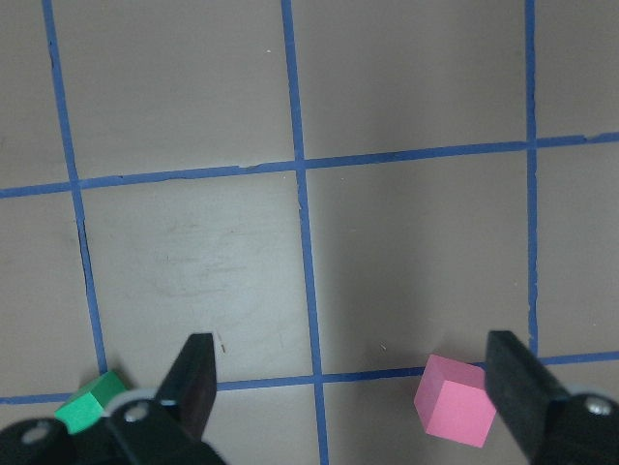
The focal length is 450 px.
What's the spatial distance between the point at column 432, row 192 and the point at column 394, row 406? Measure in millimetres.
242

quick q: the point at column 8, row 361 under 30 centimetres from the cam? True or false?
False

